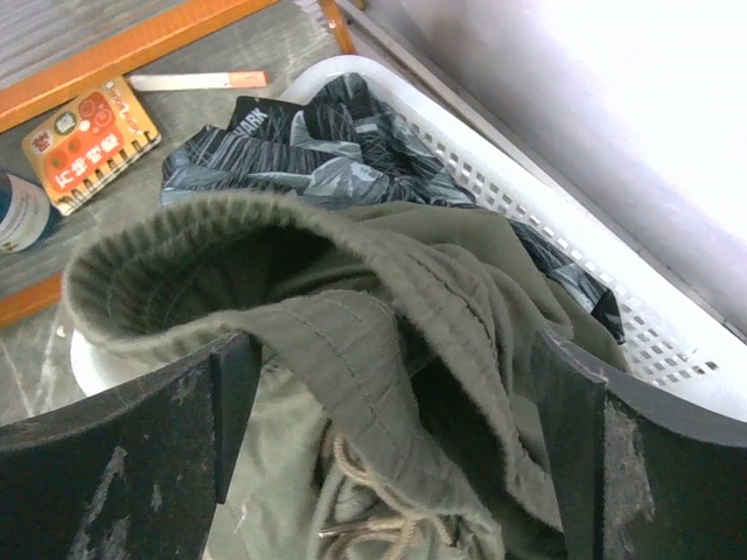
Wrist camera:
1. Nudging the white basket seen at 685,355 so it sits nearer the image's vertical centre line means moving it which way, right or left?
left
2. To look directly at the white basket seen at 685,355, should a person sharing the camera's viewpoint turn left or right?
right
